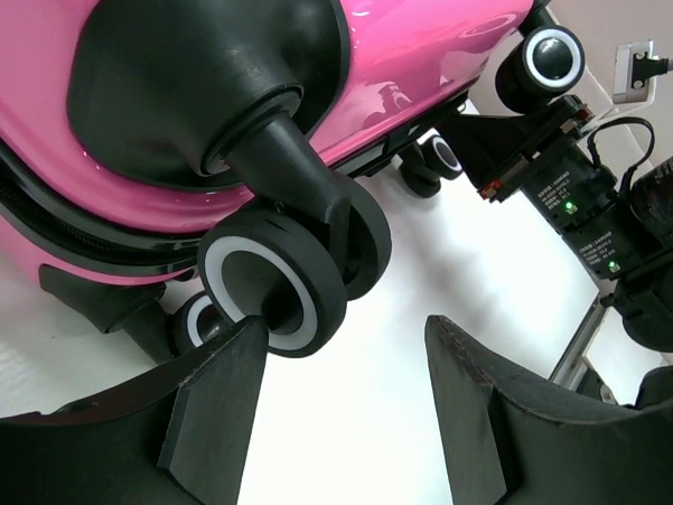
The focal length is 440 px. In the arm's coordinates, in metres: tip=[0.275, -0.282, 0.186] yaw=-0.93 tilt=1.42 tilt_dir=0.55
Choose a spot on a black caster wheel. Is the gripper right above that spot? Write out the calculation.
Black caster wheel: at (273, 286)
Where the gripper would land: (344, 322)
Gap right in the image ≈ -0.024 m
Gap up in the image ≈ 0.012 m
Image right, in the arm's axes = (cos(yaw), sin(yaw)) = (cos(-0.93), sin(-0.93)) = (0.598, -0.802)
Image up, in the arm's axes = (-sin(yaw), cos(yaw)) = (0.802, 0.598)
Move = gap right × image right + gap up × image up = -0.024 × (0.598, -0.802) + 0.012 × (0.802, 0.598) = (-0.005, 0.026) m
Goal = tip + move = (0.275, -0.282) + (-0.005, 0.026) = (0.270, -0.256) m
Distance to move = √((-0.005)² + 0.026²) = 0.026 m
Lined up (within 0.02 m)? 0.026 ≥ 0.02, so no
